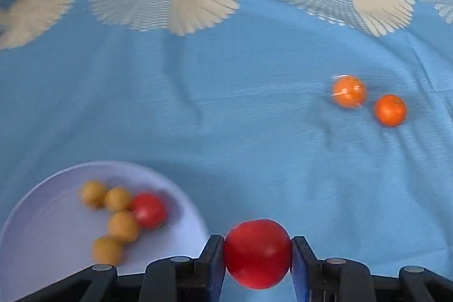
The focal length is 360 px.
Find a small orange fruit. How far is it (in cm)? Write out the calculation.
Location: (390, 111)
Endpoints: (379, 98), (402, 122)
Span in the image = sqrt((402 - 379)^2 + (122 - 98)^2) = 33 px
Actual span ≈ 3.7 cm
Depth = focal length * actual span / span in the image = 360 * 3.7 / 33 = 40.4 cm
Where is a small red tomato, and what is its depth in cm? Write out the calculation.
Location: (257, 247)
Endpoints: (257, 220), (257, 289)
Span in the image = 289 - 220 = 69 px
Actual span ≈ 2.7 cm
Depth = focal length * actual span / span in the image = 360 * 2.7 / 69 = 14.1 cm
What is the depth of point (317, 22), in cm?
47.7
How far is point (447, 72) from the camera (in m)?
0.457
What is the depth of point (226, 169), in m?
0.347
